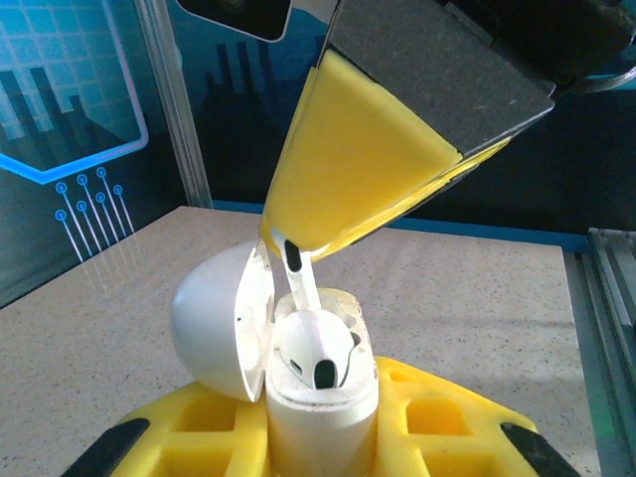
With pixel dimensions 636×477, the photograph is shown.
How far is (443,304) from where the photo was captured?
17.82 inches

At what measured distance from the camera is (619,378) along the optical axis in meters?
0.35

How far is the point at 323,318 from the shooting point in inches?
2.71

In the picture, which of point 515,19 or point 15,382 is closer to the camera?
point 515,19

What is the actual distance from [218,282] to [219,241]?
2.002ft

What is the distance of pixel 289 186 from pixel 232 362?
39 mm

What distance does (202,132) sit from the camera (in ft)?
2.59

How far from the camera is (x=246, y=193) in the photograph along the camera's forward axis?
817 millimetres

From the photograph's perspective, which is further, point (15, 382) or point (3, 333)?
point (3, 333)

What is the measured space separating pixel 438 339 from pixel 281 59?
1.683ft

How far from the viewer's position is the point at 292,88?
66.7 cm

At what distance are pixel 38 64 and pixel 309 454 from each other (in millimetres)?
700

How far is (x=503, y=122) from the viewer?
0.268 feet

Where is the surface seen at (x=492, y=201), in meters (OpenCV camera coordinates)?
(0.276, -0.058, 0.609)

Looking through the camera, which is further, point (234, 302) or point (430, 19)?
point (430, 19)

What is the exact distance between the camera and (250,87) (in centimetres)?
69.9

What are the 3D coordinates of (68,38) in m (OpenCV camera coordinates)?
(-0.384, -0.307, 0.588)

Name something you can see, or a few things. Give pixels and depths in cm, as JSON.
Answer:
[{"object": "charging case", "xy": [323, 422], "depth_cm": 6.0}, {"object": "domed lid", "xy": [214, 333], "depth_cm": 6.1}]
